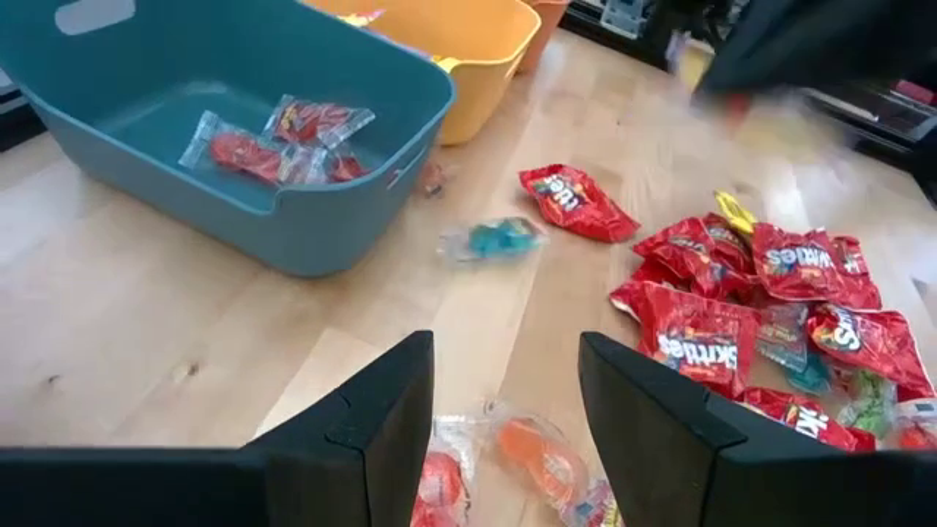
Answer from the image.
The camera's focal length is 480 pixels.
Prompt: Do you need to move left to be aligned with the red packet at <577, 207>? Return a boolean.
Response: false

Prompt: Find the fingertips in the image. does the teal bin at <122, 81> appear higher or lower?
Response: In the image, the teal bin at <122, 81> appears higher than the fingertips.

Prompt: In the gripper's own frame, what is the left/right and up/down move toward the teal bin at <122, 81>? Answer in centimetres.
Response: Go 23 cm to the left and 7 cm up.

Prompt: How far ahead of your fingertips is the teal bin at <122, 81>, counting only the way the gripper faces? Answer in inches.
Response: About 8 in, forward only.

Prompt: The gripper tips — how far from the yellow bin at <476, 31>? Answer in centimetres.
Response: Approximately 39 cm.

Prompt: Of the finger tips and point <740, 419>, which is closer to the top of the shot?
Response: The finger tips are nearer the top of the shot than point <740, 419>.

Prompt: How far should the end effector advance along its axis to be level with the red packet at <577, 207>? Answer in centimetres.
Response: Looks like 24 cm.

